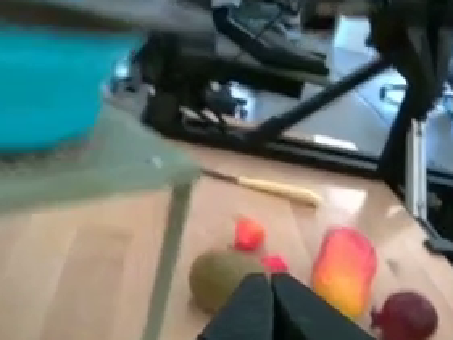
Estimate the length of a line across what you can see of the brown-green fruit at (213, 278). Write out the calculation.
Physical size ≈ 5.4 cm
Edge pixels: (193, 296), (244, 253)
Apparent size = √((244 − 193)² + (296 − 253)²) = 67 px
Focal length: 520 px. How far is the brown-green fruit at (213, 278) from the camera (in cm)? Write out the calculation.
Depth = focal length × physical size ÷ apparent size = 520 × 5.4 ÷ 67 = 41.9 cm
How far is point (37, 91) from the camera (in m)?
0.22
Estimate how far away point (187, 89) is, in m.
0.80
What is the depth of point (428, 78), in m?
0.40
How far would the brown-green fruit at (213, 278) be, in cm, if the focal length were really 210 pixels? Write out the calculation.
Depth = focal length × physical size ÷ apparent size = 210 × 5.4 ÷ 67 = 16.9 cm
